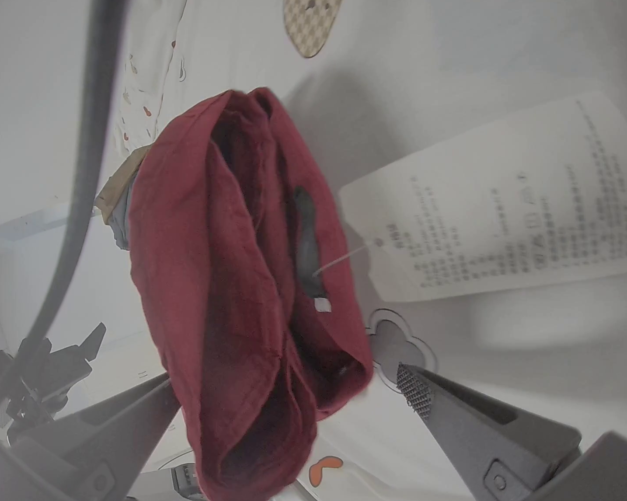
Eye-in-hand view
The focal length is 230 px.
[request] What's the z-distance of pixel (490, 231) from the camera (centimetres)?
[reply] Around 6.1 centimetres
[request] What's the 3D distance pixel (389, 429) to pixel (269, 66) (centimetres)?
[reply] Around 24.3 centimetres
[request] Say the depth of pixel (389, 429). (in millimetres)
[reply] Around 117 millimetres
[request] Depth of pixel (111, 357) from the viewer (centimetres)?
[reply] Around 187.9 centimetres
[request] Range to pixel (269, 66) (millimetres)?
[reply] Around 120 millimetres
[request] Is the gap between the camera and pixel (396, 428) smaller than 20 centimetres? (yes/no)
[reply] Yes
